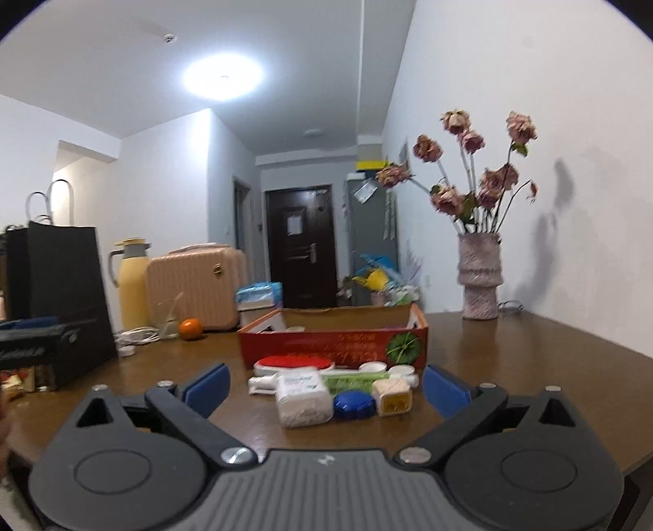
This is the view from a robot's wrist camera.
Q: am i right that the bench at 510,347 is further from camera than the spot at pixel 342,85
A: No.
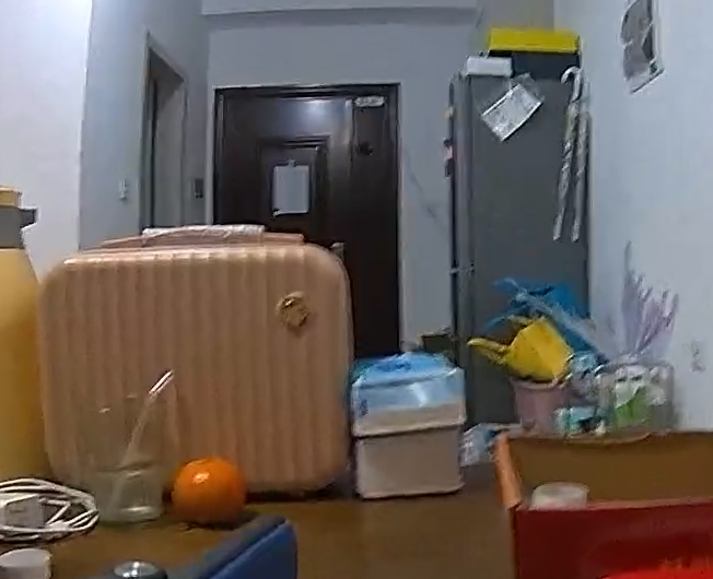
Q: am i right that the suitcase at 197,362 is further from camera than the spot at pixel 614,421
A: No.
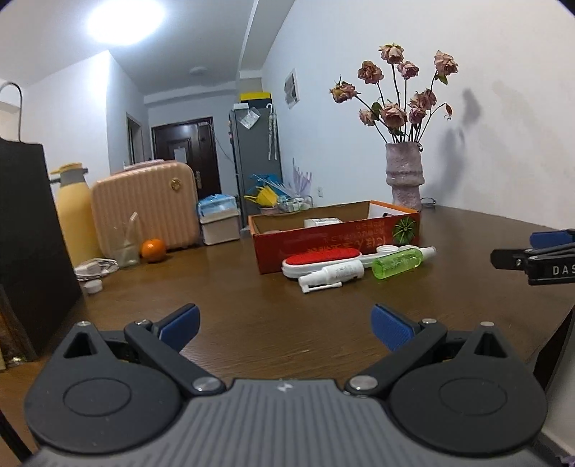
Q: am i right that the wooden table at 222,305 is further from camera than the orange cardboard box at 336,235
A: No.
